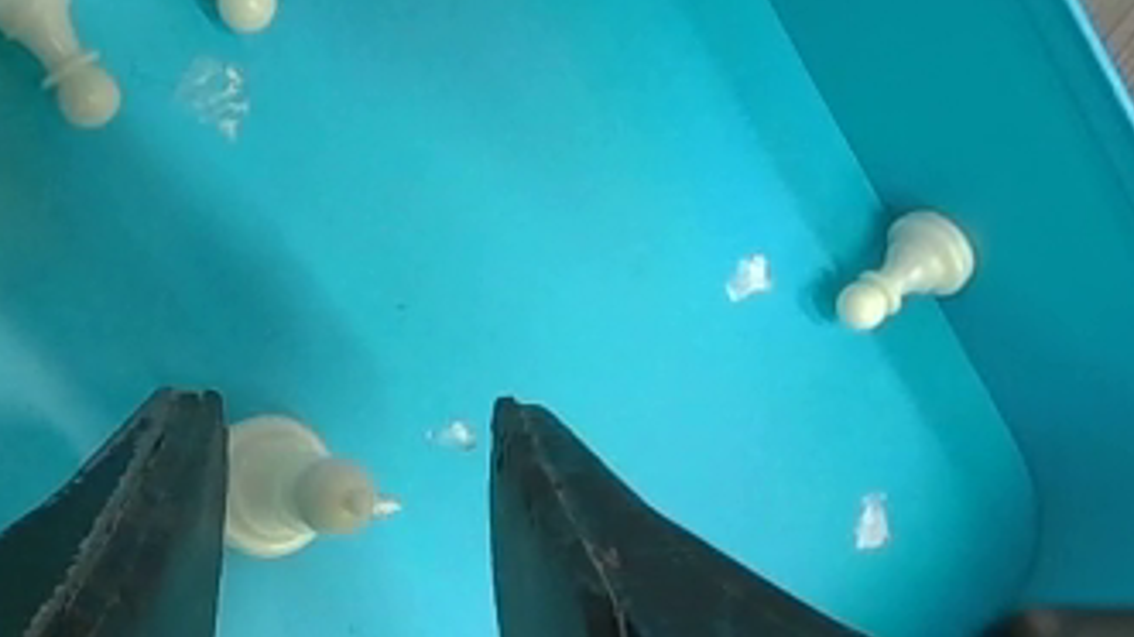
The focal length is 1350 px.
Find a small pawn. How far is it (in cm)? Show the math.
Location: (933, 258)
Edges: (840, 293), (965, 238)
Apparent size = √((965 − 840)² + (293 − 238)²) = 137 px
Actual size ≈ 2.4 cm
Depth = focal length × actual size / apparent size = 1350 × 2.4 / 137 = 23.6 cm
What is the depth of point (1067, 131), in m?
0.20
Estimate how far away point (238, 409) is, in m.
0.19
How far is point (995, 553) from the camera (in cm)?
24.6
